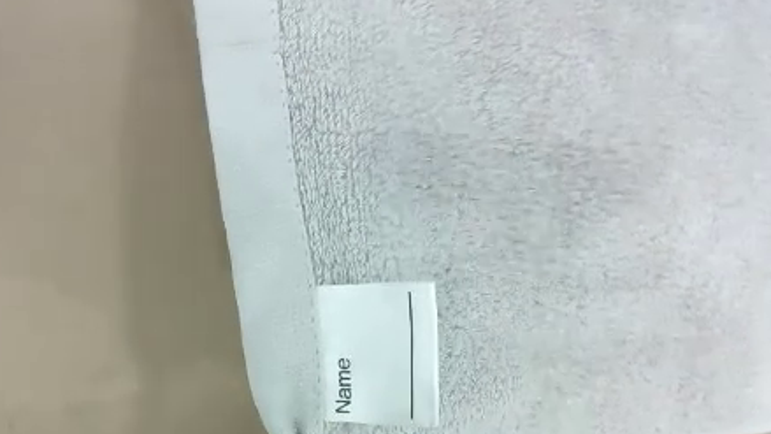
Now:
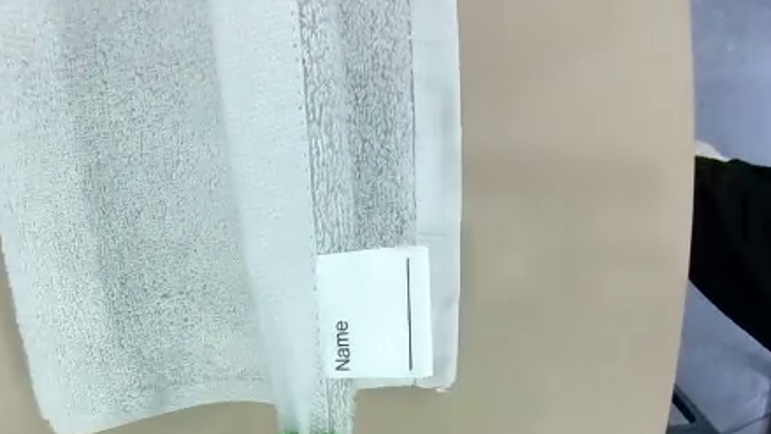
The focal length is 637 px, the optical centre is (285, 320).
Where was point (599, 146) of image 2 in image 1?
out of view
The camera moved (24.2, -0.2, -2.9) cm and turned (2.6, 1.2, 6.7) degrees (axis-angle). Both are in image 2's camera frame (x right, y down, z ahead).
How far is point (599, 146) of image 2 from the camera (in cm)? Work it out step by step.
Match in image 1: out of view, so can't triangulate
Depth by eye ≈ 22.3 cm
